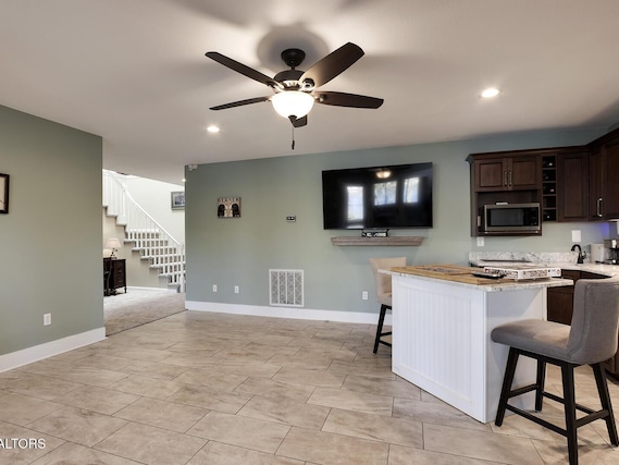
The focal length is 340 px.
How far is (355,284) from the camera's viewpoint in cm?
490

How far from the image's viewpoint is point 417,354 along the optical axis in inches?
112

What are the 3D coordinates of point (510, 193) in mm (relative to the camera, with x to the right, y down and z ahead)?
(2529, -493, 4361)

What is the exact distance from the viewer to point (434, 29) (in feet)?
6.79

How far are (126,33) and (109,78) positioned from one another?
71cm

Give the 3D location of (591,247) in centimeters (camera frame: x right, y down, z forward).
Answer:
(326, 18, 406)

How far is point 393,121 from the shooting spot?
145 inches

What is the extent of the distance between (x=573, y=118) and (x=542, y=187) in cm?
79

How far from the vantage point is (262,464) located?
72.9 inches

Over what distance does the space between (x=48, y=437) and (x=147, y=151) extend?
3.68m

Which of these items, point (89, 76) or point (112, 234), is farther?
point (112, 234)

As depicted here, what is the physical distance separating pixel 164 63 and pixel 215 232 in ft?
11.4

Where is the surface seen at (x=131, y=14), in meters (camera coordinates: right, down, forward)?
(-1.00, -1.22, 1.85)

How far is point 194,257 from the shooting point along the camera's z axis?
18.6 feet

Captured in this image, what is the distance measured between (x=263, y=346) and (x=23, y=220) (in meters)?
2.80

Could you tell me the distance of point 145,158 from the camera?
5.09m

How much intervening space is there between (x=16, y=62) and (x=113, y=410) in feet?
8.51

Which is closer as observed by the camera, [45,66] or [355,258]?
[45,66]

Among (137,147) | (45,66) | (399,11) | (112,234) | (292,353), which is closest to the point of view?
(399,11)

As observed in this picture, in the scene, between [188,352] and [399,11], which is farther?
[188,352]

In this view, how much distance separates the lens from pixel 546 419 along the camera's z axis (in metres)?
2.34

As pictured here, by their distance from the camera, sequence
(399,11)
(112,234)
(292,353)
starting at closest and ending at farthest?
(399,11), (292,353), (112,234)

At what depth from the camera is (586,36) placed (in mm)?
2170
